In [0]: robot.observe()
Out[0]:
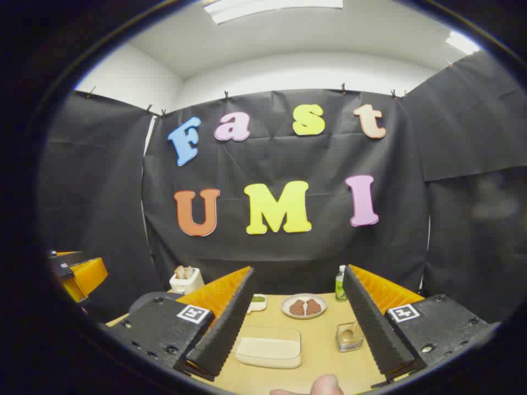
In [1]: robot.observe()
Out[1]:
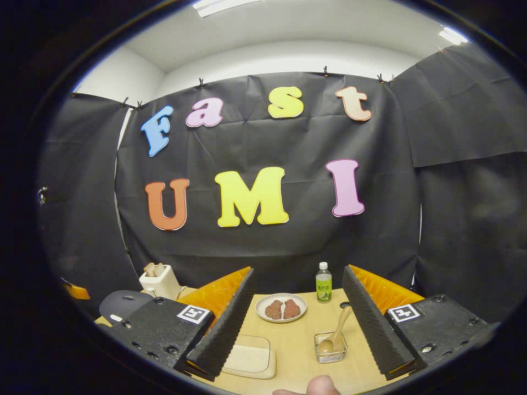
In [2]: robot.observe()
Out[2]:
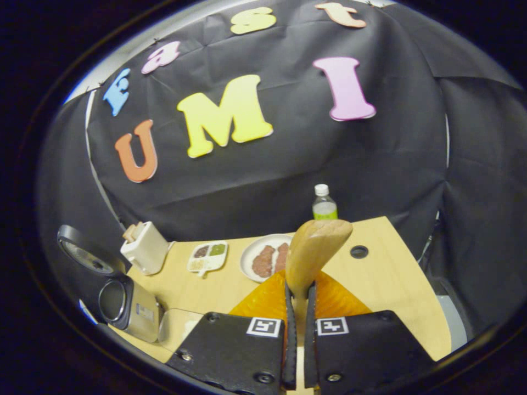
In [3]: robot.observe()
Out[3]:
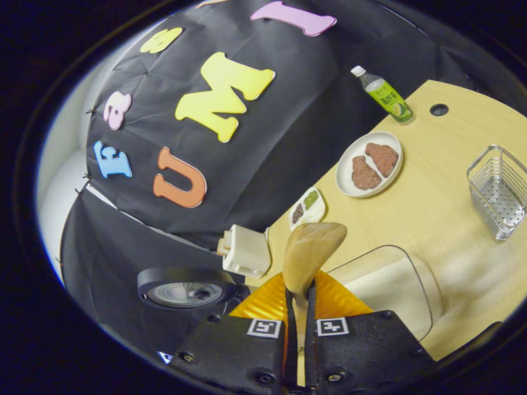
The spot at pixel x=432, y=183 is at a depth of 20.6cm.
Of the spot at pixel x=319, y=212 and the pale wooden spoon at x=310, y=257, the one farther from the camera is the spot at pixel x=319, y=212.
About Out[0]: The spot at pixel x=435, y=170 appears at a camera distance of 65.6cm.
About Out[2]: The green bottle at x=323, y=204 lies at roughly 42.4cm from the camera.
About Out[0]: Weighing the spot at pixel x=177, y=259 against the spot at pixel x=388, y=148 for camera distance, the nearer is the spot at pixel x=388, y=148.
